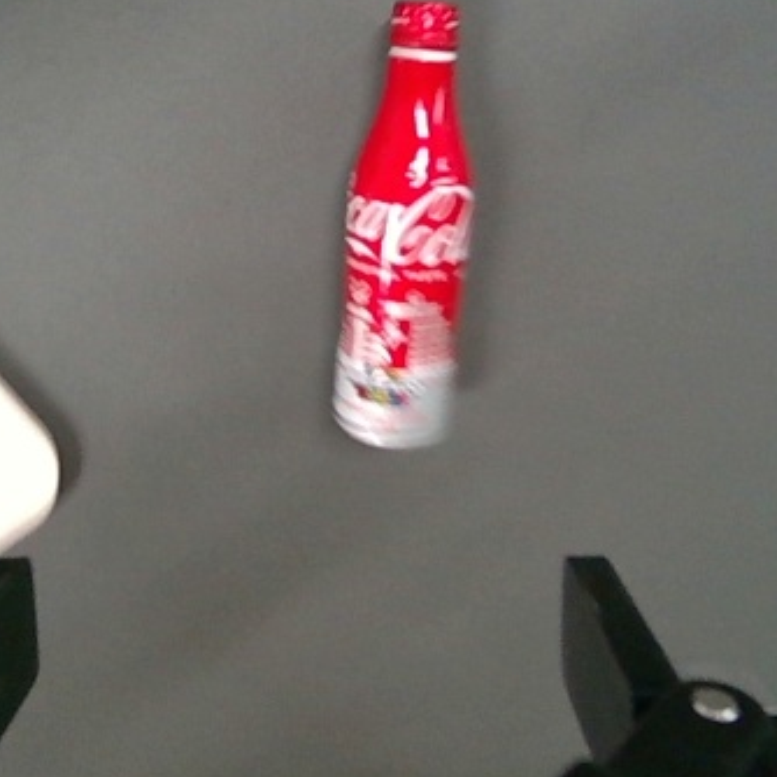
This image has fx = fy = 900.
(1) Looking down the gripper's axis, how far ahead of the tips is the bottle seen at (x=410, y=201)? (Unit: inches) Leave out the unit.
Solution: 8.0
(2) State whether the bottle seen at (x=410, y=201) appears left or right of the gripper.
Solution: right
(3) How far should the fingers shift up or down, in the wrist frame, to be in line with the bottle seen at (x=410, y=201)? (Unit: inches) Leave out the unit. Count up as positive.
Solution: +2.1
